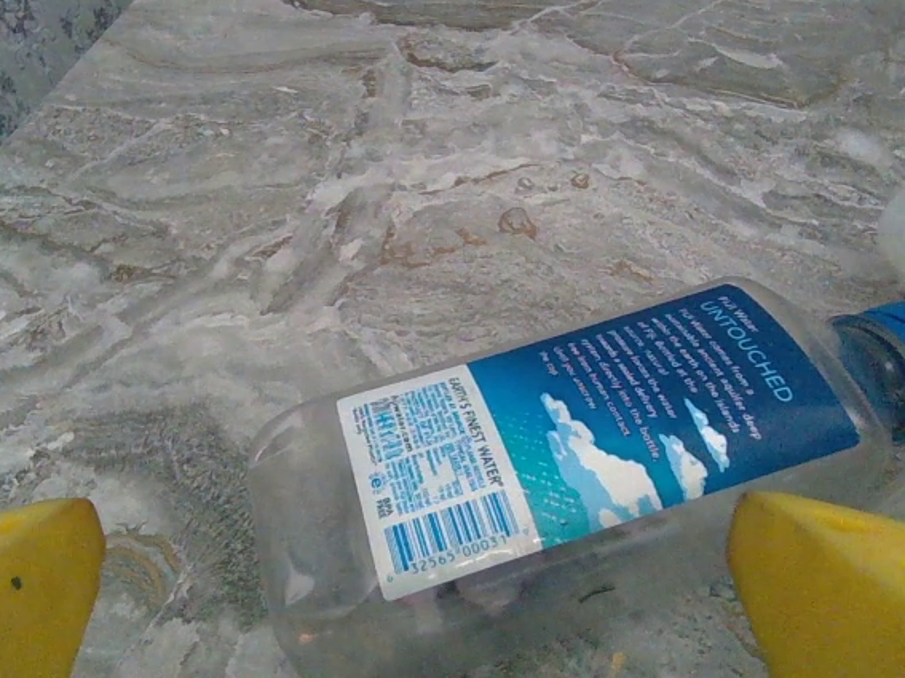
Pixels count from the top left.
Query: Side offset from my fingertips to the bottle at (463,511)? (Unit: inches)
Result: right by 0.4
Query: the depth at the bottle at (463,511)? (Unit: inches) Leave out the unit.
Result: 4.3
